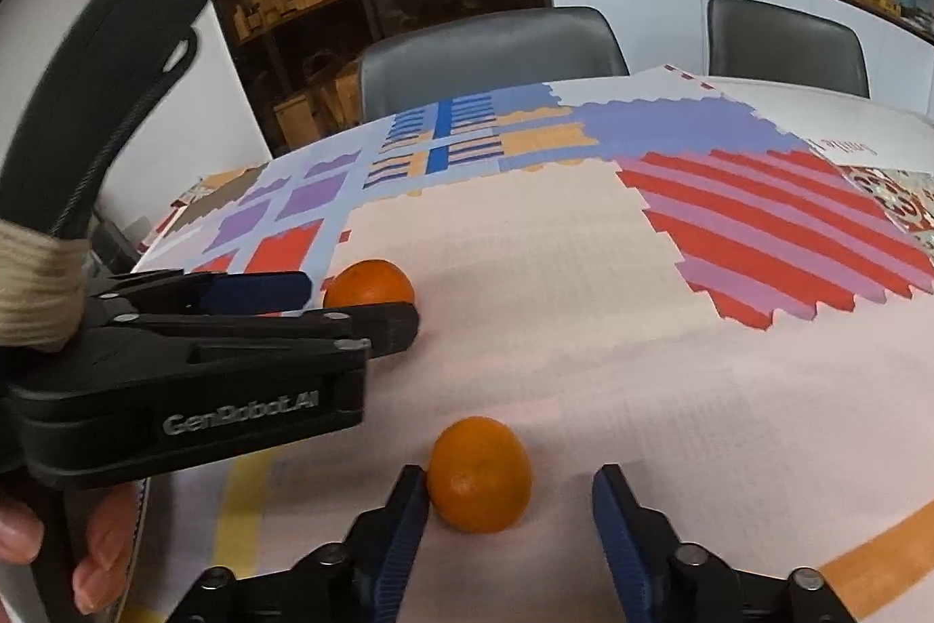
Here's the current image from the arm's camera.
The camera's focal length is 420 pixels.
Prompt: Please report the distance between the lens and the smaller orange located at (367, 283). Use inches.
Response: 6.3

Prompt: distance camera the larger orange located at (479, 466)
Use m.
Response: 0.108

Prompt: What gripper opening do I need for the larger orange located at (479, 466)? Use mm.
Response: 29

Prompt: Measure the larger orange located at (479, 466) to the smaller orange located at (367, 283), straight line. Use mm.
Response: 92

